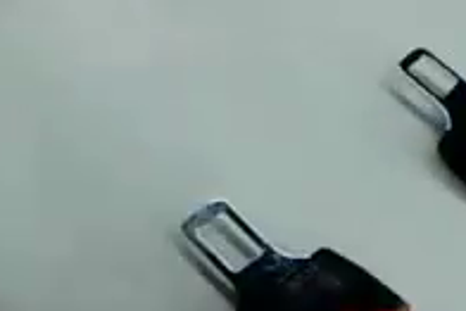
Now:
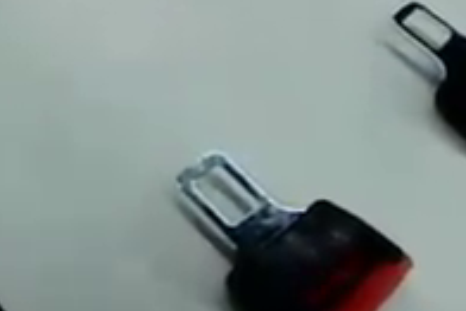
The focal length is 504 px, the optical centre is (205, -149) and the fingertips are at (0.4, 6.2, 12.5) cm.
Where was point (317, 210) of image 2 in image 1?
[320, 257]
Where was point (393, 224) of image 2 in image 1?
[391, 271]
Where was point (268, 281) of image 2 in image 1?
out of view
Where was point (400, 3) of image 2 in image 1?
[407, 49]
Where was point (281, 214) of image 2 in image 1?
[284, 261]
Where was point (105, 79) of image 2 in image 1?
[110, 117]
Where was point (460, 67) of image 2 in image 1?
[464, 115]
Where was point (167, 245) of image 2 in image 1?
[170, 287]
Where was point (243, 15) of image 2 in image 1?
[249, 56]
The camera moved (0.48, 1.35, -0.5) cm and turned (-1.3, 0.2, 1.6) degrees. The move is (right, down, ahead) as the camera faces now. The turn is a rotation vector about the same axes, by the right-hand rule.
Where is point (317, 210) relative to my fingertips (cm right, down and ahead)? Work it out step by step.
In image 1: (320, 257)
Lens distortion: too large to triangulate
Estimated depth ≈ 13.3 cm
Right of the camera ≈ 3.7 cm
Down from the camera ≈ 11.9 cm
Offset = (right, down, depth) - fingertips = (3.7, 11.9, 13.3) - (0.4, 6.2, 12.5) = (3.3, 5.7, 0.8) cm
Between the fingers? no
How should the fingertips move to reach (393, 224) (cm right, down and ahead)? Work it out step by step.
In image 1: (391, 271)
Lens distortion: too large to triangulate
Estimated depth ≈ 14.4 cm
Right of the camera ≈ 7.3 cm
Down from the camera ≈ 14.4 cm
Offset = (right, down, depth) - fingertips = (7.3, 14.4, 14.4) - (0.4, 6.2, 12.5) = (6.9, 8.2, 1.9) cm
Between the fingers? no
